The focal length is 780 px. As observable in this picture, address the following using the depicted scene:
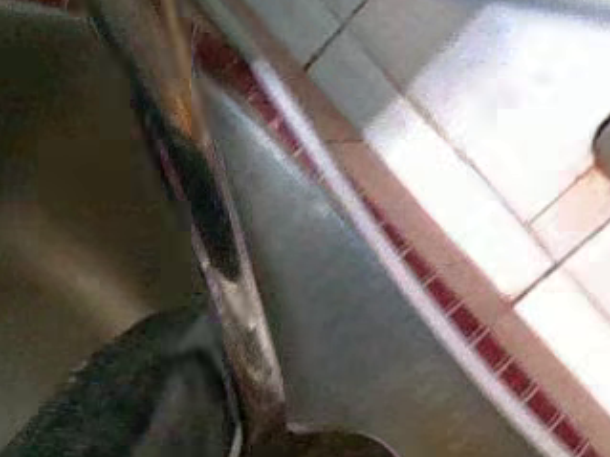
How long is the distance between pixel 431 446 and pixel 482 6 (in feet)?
0.785

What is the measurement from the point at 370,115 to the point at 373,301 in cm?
13.1

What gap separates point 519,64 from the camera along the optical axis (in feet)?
1.380

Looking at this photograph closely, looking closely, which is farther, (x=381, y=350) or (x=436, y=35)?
(x=436, y=35)

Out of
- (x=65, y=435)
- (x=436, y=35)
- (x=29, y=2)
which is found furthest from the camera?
(x=436, y=35)

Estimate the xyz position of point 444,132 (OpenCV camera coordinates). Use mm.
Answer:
(80, -55, 442)

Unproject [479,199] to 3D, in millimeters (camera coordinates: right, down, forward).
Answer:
(100, -16, 437)

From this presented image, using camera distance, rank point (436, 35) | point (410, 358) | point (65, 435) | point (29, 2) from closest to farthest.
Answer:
point (65, 435)
point (29, 2)
point (410, 358)
point (436, 35)

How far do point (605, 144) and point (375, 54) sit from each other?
0.519 ft

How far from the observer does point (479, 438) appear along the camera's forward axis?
1.178 ft

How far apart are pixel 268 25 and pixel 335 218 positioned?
0.507ft

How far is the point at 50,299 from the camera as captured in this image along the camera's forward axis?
1.332ft

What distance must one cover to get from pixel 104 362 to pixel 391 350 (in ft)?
0.998

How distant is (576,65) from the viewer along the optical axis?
40.8 centimetres

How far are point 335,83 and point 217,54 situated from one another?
0.088 m

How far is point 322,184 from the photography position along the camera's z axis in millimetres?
383

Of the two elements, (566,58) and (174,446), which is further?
(566,58)

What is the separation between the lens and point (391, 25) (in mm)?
447

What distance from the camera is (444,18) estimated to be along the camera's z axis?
434mm

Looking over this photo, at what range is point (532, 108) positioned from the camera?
0.420 metres

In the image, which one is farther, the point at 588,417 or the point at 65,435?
the point at 588,417

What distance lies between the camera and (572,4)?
1.330 ft

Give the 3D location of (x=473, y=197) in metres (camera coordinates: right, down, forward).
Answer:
(0.097, -0.017, 0.438)
